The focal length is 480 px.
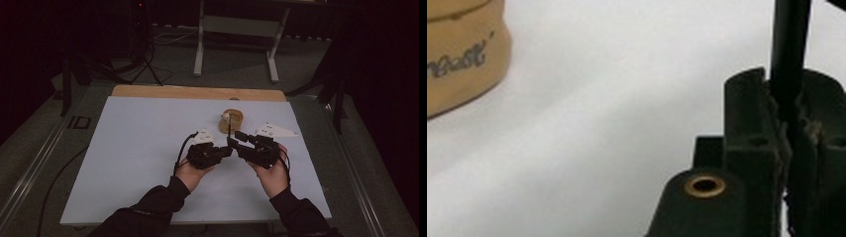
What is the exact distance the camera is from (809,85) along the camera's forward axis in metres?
0.103

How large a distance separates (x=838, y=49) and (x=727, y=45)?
0.097m

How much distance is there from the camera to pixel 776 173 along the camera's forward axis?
78mm

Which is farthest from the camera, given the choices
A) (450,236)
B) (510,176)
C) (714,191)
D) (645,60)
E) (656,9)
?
(656,9)

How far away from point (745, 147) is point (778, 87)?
0.027 metres

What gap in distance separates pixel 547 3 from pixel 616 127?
12.0 cm

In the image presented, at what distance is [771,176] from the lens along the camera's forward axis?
78 mm

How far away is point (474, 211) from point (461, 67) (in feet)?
0.225

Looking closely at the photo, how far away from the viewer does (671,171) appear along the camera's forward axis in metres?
0.257

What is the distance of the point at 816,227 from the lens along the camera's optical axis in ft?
0.260

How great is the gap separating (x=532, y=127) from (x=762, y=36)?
0.188 meters

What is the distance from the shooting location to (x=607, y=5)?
1.158 ft

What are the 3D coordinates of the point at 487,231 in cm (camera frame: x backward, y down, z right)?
(-22.3, 4.8, -6.1)

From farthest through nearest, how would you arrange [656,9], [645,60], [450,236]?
[656,9] → [645,60] → [450,236]

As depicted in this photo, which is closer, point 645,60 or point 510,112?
point 510,112

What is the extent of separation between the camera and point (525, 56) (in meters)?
0.303

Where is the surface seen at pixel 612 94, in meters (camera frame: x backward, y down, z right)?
(-0.292, -0.015, -0.013)

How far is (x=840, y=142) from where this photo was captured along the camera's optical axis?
78mm

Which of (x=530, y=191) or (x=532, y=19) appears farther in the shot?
(x=532, y=19)

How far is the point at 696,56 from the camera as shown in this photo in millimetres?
328

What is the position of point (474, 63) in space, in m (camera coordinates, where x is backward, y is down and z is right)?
(-0.252, -0.027, -0.076)

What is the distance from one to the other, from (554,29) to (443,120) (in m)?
0.096

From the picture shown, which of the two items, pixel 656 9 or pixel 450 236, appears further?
pixel 656 9
